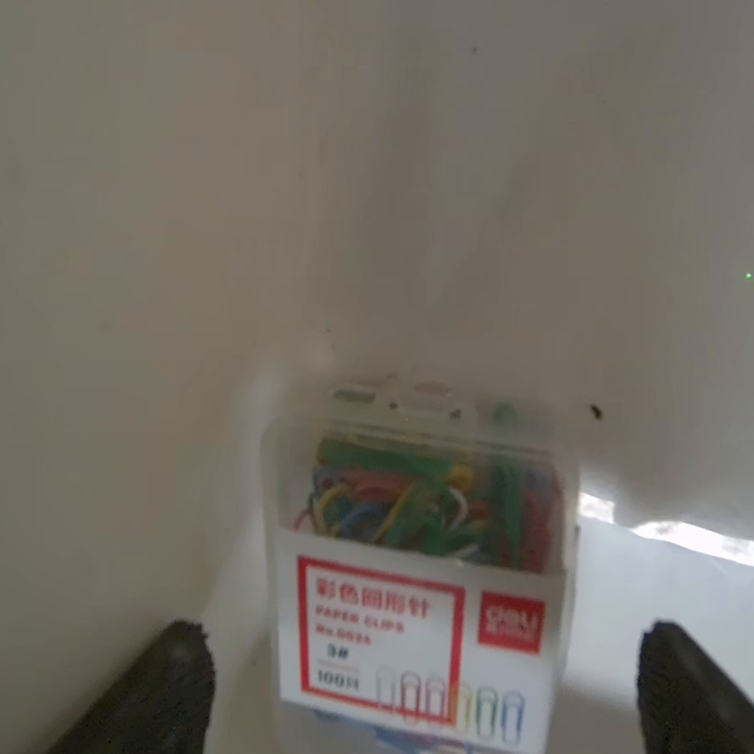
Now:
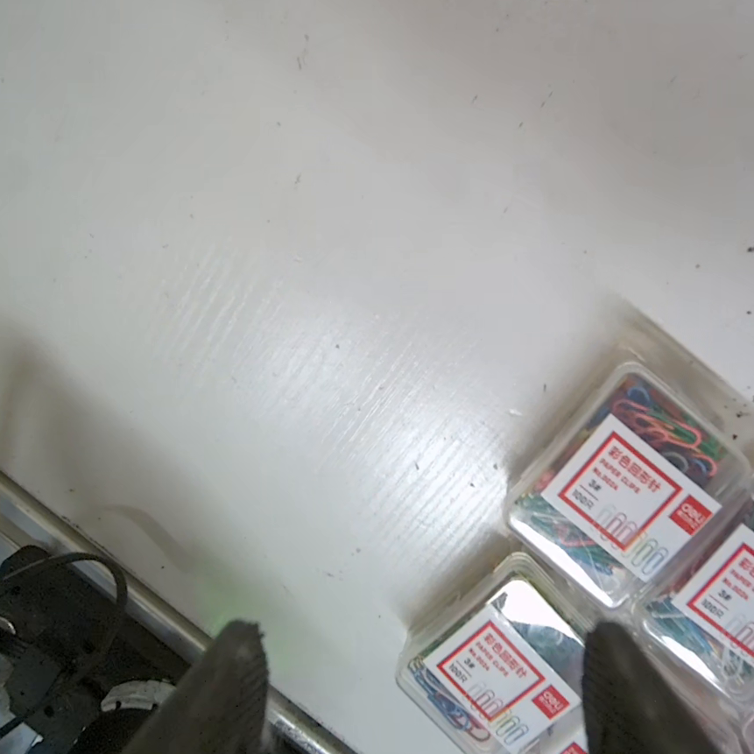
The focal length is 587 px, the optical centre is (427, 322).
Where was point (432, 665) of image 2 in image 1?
out of view
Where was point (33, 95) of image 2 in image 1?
out of view
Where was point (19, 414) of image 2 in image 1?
out of view
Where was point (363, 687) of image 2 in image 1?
out of view
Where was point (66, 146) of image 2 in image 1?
out of view
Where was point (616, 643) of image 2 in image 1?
on the gripper
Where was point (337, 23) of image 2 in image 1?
out of view
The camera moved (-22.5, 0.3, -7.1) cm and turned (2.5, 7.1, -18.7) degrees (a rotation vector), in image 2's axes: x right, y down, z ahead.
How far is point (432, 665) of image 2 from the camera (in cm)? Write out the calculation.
In image 1: out of view, so can't triangulate
Depth by eye ≈ 21.4 cm
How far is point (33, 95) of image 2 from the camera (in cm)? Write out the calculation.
In image 1: out of view, so can't triangulate
Depth by eye ≈ 22.1 cm
